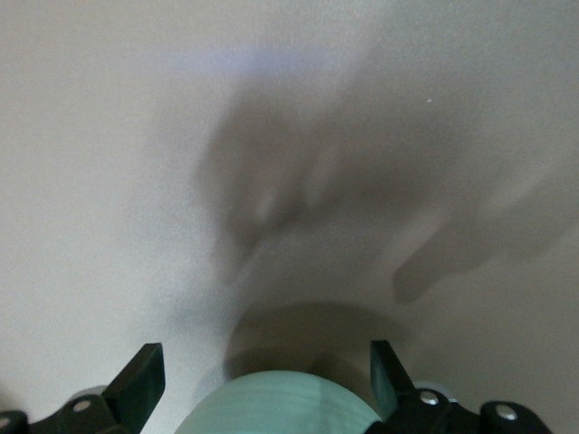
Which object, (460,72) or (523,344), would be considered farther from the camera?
(523,344)

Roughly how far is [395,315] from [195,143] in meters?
0.122

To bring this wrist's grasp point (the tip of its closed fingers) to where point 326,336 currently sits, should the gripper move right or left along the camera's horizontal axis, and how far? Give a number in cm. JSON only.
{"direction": "right", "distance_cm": 2.9}

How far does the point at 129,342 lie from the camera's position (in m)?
0.210

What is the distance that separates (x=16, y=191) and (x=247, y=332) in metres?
0.135

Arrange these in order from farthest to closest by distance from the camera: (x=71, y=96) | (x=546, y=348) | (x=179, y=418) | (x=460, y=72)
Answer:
(x=179, y=418) → (x=546, y=348) → (x=71, y=96) → (x=460, y=72)

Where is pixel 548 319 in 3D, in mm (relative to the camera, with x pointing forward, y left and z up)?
(159, -118, -46)

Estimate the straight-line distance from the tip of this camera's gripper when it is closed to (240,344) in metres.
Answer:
0.039

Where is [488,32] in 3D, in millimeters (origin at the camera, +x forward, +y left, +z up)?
(111, -63, 60)

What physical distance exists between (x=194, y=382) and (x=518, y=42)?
0.768 feet

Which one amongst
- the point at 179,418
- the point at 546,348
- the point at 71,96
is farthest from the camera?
the point at 179,418

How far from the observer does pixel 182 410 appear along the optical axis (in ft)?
0.771

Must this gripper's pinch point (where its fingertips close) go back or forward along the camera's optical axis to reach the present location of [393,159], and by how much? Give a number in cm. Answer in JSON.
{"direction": "back", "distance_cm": 2.9}

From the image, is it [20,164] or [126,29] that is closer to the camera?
[126,29]

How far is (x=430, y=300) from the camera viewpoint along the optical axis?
0.163m

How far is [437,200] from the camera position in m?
0.140

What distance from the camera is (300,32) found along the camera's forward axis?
11.9cm

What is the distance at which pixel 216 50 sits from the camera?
126mm

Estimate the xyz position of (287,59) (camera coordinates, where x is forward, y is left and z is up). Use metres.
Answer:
(0.124, 0.002, 0.057)

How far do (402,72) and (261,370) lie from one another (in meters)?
0.171

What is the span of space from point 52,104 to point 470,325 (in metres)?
0.212

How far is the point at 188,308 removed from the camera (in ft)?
0.621

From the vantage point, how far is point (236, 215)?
0.157m

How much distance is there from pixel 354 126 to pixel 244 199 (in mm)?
55

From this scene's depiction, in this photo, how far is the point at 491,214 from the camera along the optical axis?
0.140m

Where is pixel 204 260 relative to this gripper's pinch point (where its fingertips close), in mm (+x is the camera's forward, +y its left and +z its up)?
(8, 32, 39)

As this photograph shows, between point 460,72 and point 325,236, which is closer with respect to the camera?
point 460,72
